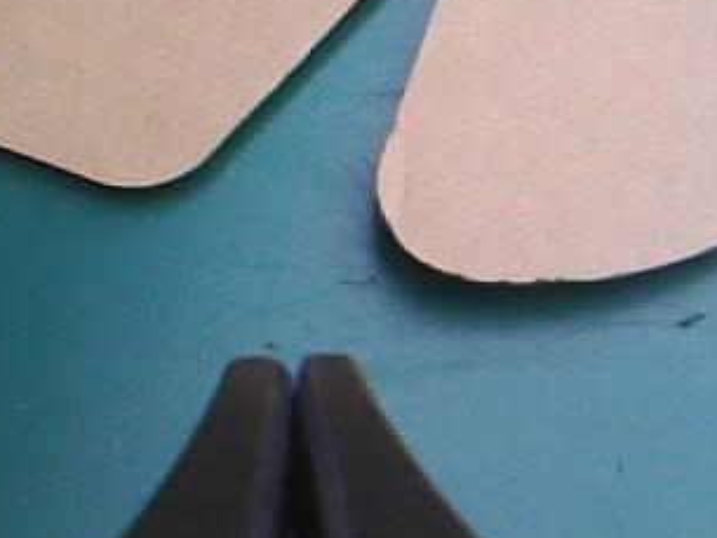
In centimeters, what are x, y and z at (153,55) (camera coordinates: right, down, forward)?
(-4.3, -4.4, 23.7)

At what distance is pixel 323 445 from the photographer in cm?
10.0

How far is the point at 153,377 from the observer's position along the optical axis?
0.217 m

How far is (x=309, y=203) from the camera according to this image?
228 millimetres

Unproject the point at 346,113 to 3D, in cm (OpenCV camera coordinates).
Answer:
(-0.2, -3.2, 23.6)

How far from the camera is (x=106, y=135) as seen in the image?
23.0cm

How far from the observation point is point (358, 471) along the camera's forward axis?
96 mm

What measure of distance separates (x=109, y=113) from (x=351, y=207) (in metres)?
0.053

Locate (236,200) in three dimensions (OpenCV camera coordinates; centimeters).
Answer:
(-2.4, -1.3, 22.9)

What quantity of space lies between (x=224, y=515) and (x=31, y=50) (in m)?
0.170

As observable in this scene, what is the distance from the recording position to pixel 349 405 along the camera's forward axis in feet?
0.353

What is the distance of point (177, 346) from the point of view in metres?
0.219

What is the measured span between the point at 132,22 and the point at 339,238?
2.56 inches

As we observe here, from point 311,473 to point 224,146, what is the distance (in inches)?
5.58

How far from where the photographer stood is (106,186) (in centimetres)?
23.0

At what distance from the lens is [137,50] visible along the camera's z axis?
23.7 cm
